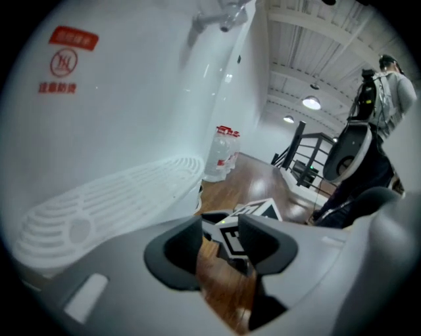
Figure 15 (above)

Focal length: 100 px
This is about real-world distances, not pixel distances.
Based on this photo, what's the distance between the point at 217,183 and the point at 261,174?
0.95 m
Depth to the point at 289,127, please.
3.98 m
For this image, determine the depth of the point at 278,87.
3.15 m
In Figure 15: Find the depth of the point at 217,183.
0.95 m
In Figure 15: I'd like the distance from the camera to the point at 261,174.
1.54 m
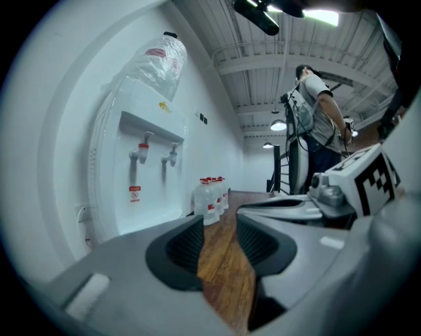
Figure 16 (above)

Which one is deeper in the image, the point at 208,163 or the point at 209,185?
the point at 208,163
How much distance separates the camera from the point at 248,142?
5.41 m
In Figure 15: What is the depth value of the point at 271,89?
3.49 m
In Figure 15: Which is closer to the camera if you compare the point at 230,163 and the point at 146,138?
the point at 146,138
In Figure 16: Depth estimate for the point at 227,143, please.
2.51 m
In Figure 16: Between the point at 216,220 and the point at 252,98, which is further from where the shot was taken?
the point at 252,98
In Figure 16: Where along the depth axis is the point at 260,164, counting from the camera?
4.90 m
